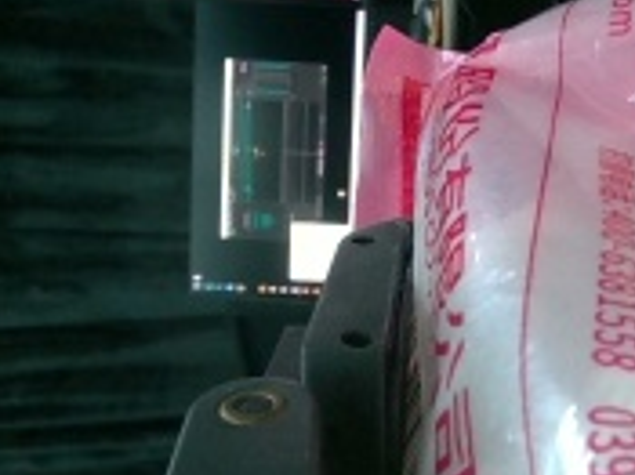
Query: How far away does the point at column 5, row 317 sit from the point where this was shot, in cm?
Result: About 251.4 cm.
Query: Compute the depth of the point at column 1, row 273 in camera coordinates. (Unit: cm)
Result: I'd say 250.7 cm.
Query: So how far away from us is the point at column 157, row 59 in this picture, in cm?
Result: About 240.5 cm.
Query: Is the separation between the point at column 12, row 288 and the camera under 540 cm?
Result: Yes
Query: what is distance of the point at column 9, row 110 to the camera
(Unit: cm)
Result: 247.0 cm.
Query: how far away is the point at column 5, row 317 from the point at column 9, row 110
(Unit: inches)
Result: I'd say 23.7 in.
